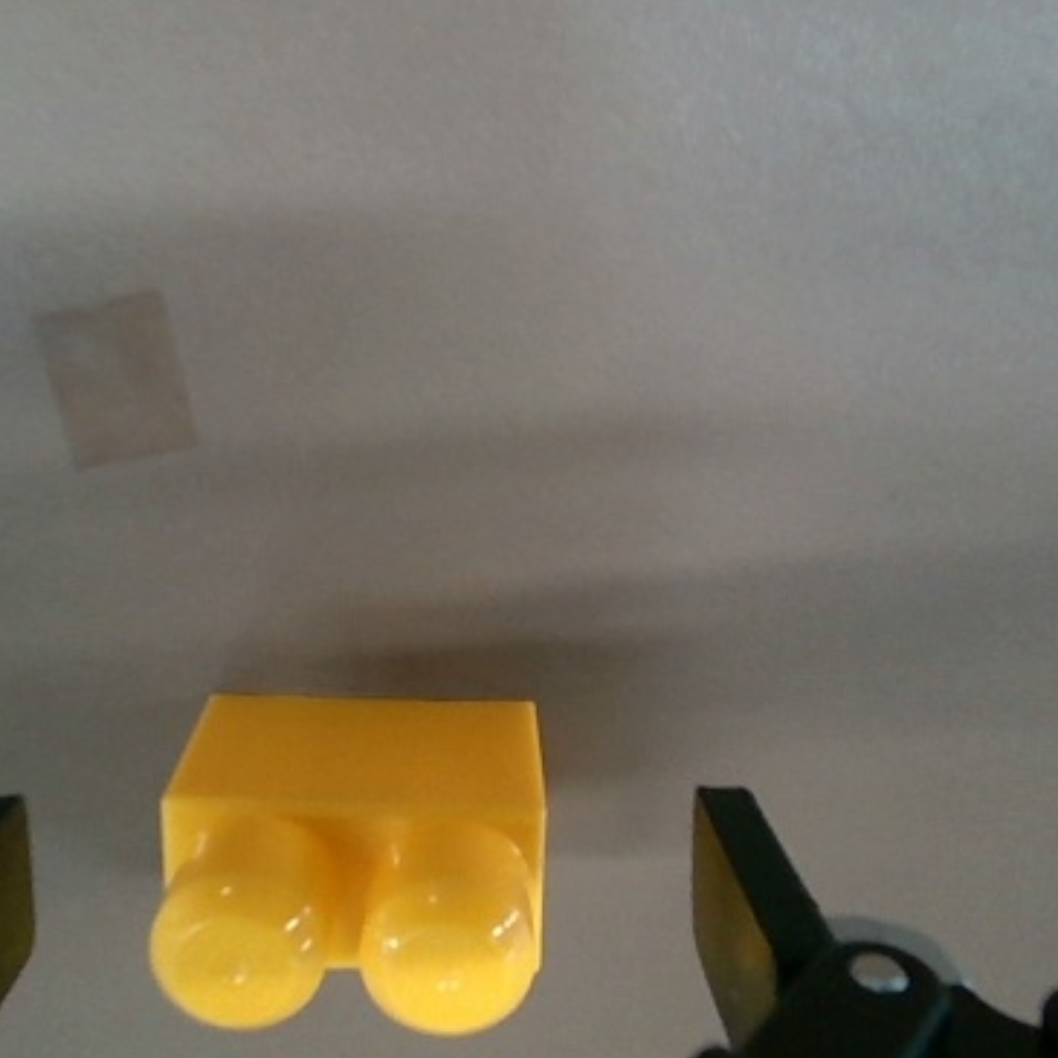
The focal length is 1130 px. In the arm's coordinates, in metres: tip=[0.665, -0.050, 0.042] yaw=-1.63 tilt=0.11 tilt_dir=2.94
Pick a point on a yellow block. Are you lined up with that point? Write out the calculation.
Yellow block: pixel (343, 833)
Where the gripper would land: (388, 660)
Offset right in the picture ≈ -0.006 m
Offset up in the picture ≈ -0.013 m
Picture right, in the arm's axes = (cos(yaw), sin(yaw)) = (cos(-1.63), sin(-1.63)) = (-0.059, -0.998)
Picture up, in the arm's axes = (-sin(yaw), cos(yaw)) = (0.998, -0.059)
Move = offset right × picture right + offset up × picture up = -0.006 × (-0.059, -0.998) + (-0.013) × (0.998, -0.059) = (-0.013, 0.007) m
Goal = tip + move = (0.665, -0.050) + (-0.013, 0.007) = (0.652, -0.043) m
Distance to move = √((-0.013)² + 0.007²) = 0.015 m
Lined up (within 0.02 m)? 0.015 < 0.02, so yes
